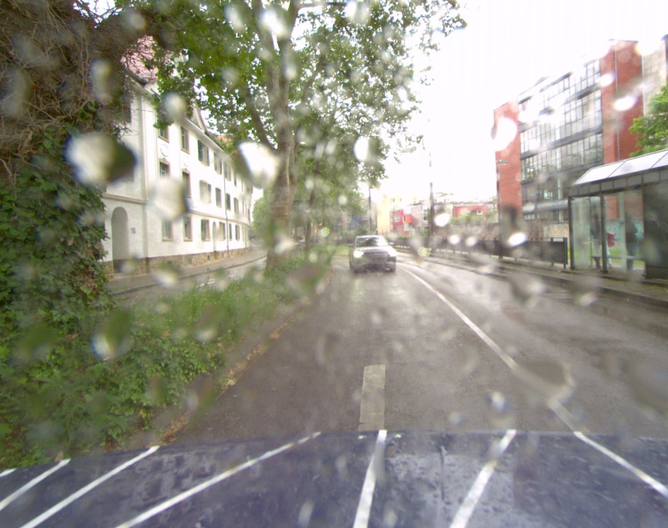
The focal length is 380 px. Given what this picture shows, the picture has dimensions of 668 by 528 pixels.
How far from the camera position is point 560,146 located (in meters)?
35.7

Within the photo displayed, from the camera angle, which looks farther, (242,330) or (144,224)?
(144,224)

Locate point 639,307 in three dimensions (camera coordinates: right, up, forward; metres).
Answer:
(6.22, -0.89, 7.03)

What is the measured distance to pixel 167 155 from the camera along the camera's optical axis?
77.7ft

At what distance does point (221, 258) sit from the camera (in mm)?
34259

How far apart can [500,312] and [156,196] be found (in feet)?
66.8

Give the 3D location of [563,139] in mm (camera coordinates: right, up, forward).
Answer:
(23521, 12701, 35433)

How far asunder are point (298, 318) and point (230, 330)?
2718 millimetres

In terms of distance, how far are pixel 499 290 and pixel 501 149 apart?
43.1m

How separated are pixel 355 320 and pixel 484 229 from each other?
35.8 m

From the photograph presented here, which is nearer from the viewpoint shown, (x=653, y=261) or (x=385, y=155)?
(x=653, y=261)

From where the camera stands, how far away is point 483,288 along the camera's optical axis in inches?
429

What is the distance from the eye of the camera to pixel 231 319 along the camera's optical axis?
5554 millimetres

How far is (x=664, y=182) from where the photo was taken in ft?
24.4

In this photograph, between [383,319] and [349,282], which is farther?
[349,282]

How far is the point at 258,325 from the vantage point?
6588mm

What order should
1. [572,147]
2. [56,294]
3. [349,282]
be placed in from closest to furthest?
[56,294] < [349,282] < [572,147]

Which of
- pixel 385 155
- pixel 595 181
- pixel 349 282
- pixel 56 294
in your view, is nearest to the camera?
pixel 56 294

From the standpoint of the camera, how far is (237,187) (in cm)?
4320

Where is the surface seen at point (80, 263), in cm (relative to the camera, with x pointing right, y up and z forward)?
(-221, 2, 372)

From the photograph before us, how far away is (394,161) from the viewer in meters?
18.6

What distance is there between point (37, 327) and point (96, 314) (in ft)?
1.65

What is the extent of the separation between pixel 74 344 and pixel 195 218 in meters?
26.0
